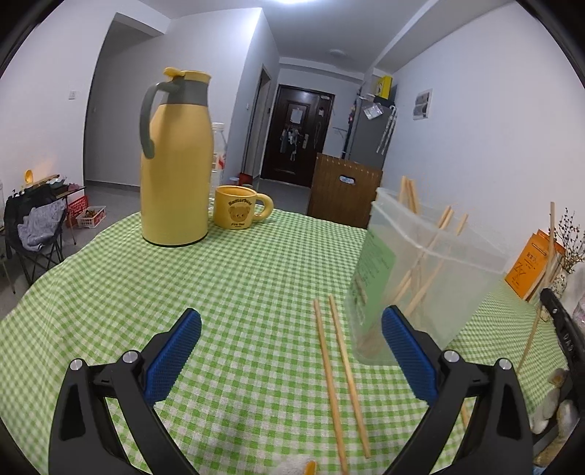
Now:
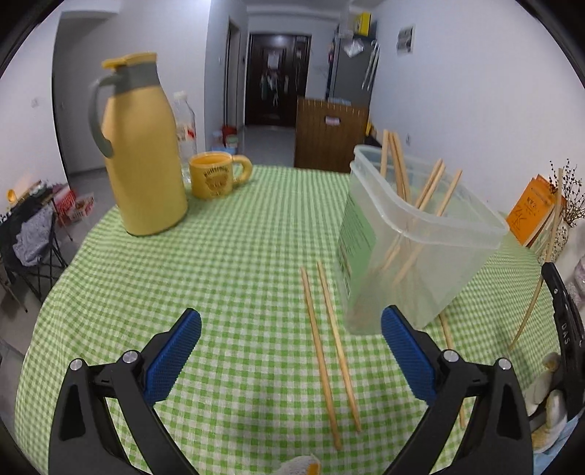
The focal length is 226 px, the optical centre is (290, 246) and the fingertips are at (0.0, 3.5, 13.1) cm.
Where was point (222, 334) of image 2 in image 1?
[230, 346]
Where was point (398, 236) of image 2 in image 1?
[418, 255]
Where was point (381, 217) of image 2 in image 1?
[403, 237]
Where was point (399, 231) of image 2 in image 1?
[420, 247]
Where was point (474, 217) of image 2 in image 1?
[485, 242]
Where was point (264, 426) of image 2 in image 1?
[265, 443]
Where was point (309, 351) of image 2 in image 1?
[318, 373]
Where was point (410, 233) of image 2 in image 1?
[431, 249]
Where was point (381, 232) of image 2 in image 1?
[401, 253]
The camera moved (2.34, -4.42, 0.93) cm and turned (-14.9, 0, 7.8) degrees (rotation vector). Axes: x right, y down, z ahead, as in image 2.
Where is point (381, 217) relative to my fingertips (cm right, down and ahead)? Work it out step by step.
In image 1: (403, 237)
Lens distortion: small
Without the rotation = (403, 237) rotated by (14.9, 0, -7.8) degrees = (403, 160)
Parallax in y = 160 − 217 = -57 px
Pixels from centre = 160 − 246 = -86 px
Depth = (focal length × move down − pixels from centre × move ahead) ÷ parallax = (226 × (-4.42) − (-86) × 0.93) ÷ (-57) = (-998.92 − (-79.98)) ÷ (-57) = -918.94 ÷ (-57) = 16.1 cm
Right of the camera ≈ 7.0 cm
Down from the camera ≈ -2.2 cm
From the fingertips = (right, down, depth) − fingertips = (7.0, -2.2, 16.1) − (0.0, 3.5, 13.1) = (7.0, -5.7, 3.0) cm
Is that point where the fingertips would close? no
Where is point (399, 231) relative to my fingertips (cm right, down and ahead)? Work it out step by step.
In image 1: (420, 247)
Lens distortion: large, but it mostly cancels out here
Without the rotation = (420, 247) rotated by (14.9, 0, -7.8) degrees = (421, 168)
Parallax in y = 168 − 231 = -63 px
Pixels from centre = 168 − 246 = -78 px
Depth = (focal length × move down − pixels from centre × move ahead) ÷ parallax = (226 × (-4.42) − (-78) × 0.93) ÷ (-63) = (-998.92 − (-72.54)) ÷ (-63) = -926.38 ÷ (-63) = 14.7 cm
Right of the camera ≈ 7.8 cm
Down from the camera ≈ -1.1 cm
From the fingertips = (right, down, depth) − fingertips = (7.8, -1.1, 14.7) − (0.0, 3.5, 13.1) = (7.8, -4.6, 1.6) cm
Is that point where the fingertips would close? no
